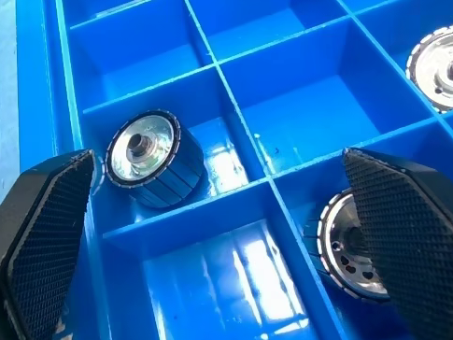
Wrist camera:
Before I do anything, I need to know how wide the metal roller at (155, 159) is. Reply in plain English.
Around 3.7 cm, I'd say.
How far is the metal roller at (155, 159) from the blue tray at (276, 56)? Reply in plain English.
The distance is about 6.2 cm.
